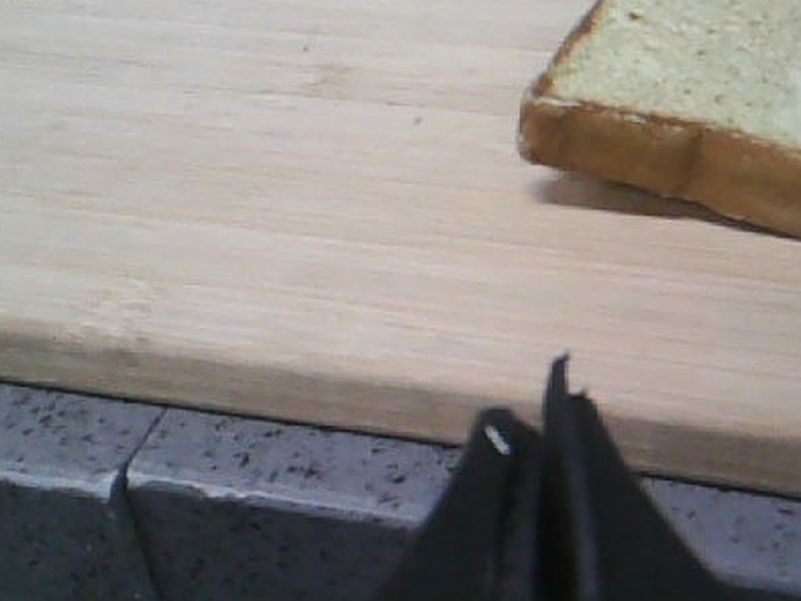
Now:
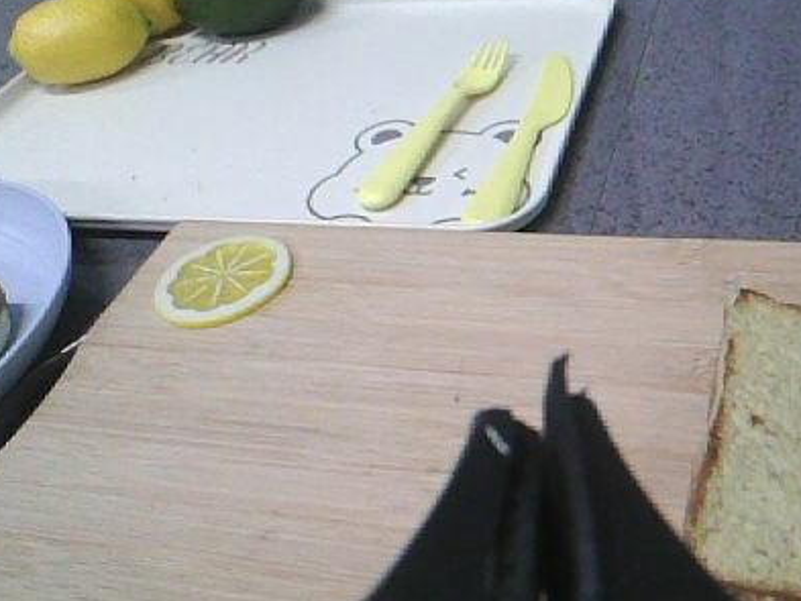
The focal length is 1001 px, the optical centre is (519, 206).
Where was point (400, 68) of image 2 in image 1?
out of view
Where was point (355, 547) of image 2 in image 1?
[161, 137]
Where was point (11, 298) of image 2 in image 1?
out of view
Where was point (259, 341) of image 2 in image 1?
[85, 3]
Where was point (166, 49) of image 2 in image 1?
out of view
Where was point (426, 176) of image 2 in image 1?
out of view
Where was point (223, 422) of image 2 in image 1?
[26, 52]
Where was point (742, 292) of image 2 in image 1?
out of view
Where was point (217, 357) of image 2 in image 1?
[32, 11]
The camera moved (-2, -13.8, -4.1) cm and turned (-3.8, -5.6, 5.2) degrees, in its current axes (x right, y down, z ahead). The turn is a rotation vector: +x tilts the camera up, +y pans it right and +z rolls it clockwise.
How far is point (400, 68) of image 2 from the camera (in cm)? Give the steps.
Match in image 1: out of view, so can't triangulate
Depth ~ 61.4 cm
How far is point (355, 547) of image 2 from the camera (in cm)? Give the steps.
Match in image 1: (161, 137)
Lens distortion: small
With the camera's turn undone = (161, 137) rotated by (3.8, 5.6, -5.2) degrees = (259, 101)
Parallax in y = 101 - 547 = -446 px
Pixels from centre = 101 - 206 = -105 px
Depth = (focal length * move down - pixels from centre * move ahead) / parallax = (1001 * (-13.8) - (-105) * (-4.1)) / (-446) = (-13813.8 - 430.5) / (-446) = -14244.3 / (-446) = 31.9 cm
